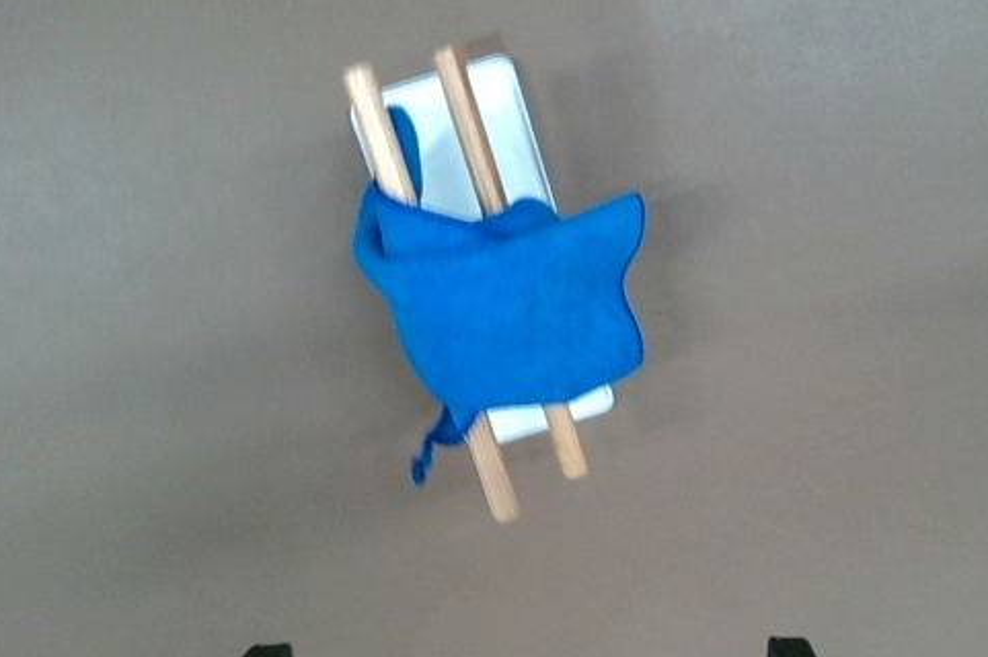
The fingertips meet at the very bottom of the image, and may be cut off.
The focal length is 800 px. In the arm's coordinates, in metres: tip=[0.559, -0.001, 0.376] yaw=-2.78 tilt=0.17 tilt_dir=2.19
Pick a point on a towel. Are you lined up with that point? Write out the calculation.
Towel: pixel (508, 311)
Where the gripper would land: (543, 347)
Gap right in the picture ≈ -0.017 m
Gap up in the picture ≈ 0.022 m
Picture right, in the arm's axes = (cos(yaw), sin(yaw)) = (cos(-2.78), sin(-2.78)) = (-0.935, -0.354)
Picture up, in the arm's axes = (-sin(yaw), cos(yaw)) = (0.354, -0.935)
Move = gap right * picture right + gap up * picture up = -0.017 * (-0.935, -0.354) + 0.022 * (0.354, -0.935) = (0.024, -0.015) m
New position = tip + move = (0.559, -0.001) + (0.024, -0.015) = (0.583, -0.016) m
Length of the move = sqrt(0.024^2 + (-0.015)^2) = 0.028 m
Lined up (within 0.02 m)? 0.028 >= 0.02, so no
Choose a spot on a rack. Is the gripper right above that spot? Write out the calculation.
Rack: pixel (508, 107)
Where the gripper would land: (543, 347)
Gap right in the picture ≈ -0.019 m
Gap up in the picture ≈ 0.127 m
Picture right, in the arm's axes = (cos(yaw), sin(yaw)) = (cos(-2.78), sin(-2.78)) = (-0.935, -0.354)
Picture up, in the arm's axes = (-sin(yaw), cos(yaw)) = (0.354, -0.935)
Move = gap right * picture right + gap up * picture up = -0.019 * (-0.935, -0.354) + 0.127 * (0.354, -0.935) = (0.063, -0.112) m
New position = tip + move = (0.559, -0.001) + (0.063, -0.112) = (0.622, -0.113) m
Length of the move = sqrt(0.063^2 + (-0.112)^2) = 0.129 m
Lined up (within 0.02 m)? 0.129 >= 0.02, so no
